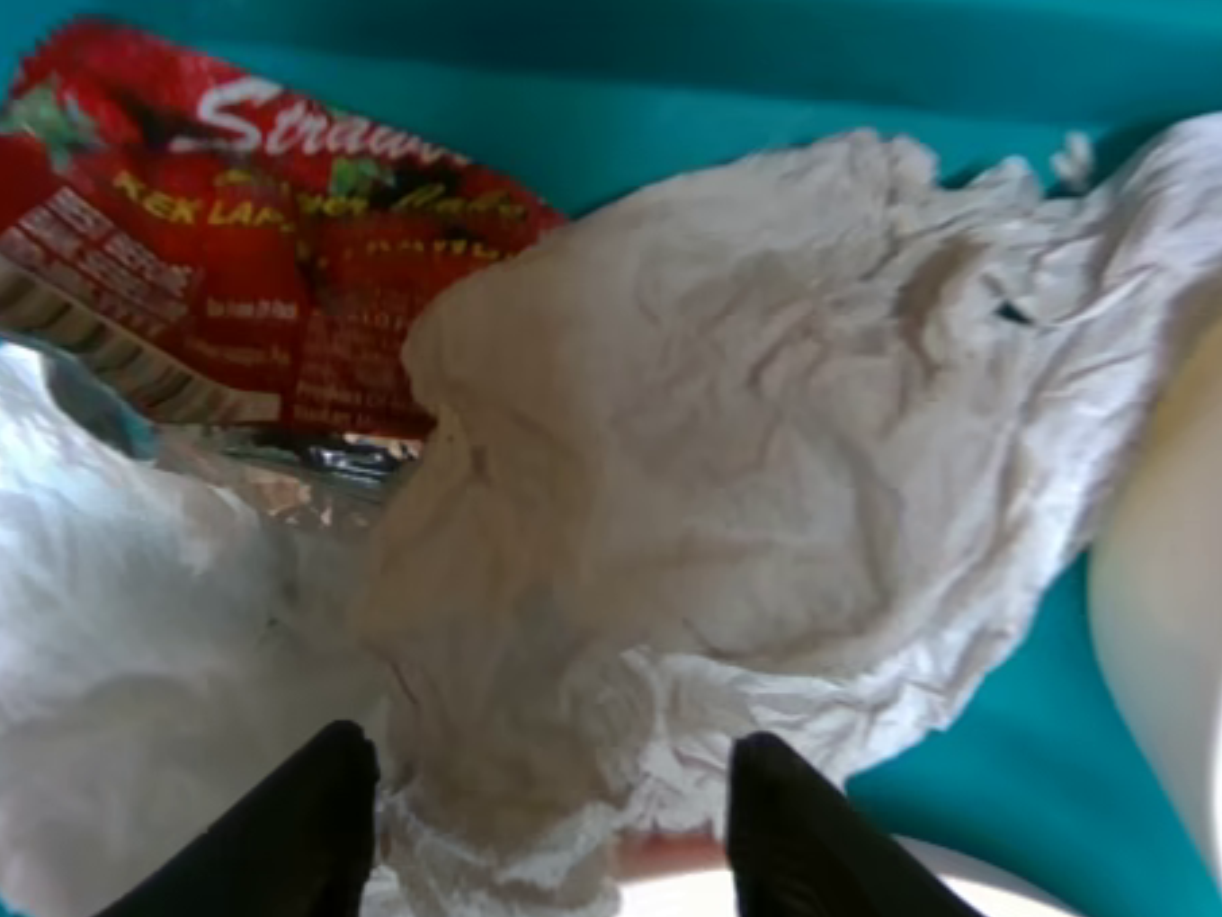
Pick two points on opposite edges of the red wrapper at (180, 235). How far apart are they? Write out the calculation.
Physical size ≈ 4.5 cm
Edges: (119, 391), (243, 75)
Apparent size = √((243 - 119)² + (391 - 75)²) = 339 px
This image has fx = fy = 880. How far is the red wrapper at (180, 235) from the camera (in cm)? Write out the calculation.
Distance from the camera = focal length × physical size / apparent size = 880 × 4.5 / 339 = 11.7 cm
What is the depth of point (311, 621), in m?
0.128
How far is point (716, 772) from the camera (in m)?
0.112
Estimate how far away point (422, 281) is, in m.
0.117
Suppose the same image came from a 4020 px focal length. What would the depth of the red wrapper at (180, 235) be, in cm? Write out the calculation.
Distance from the camera = focal length × physical size / apparent size = 4020 × 4.5 / 339 = 53.4 cm
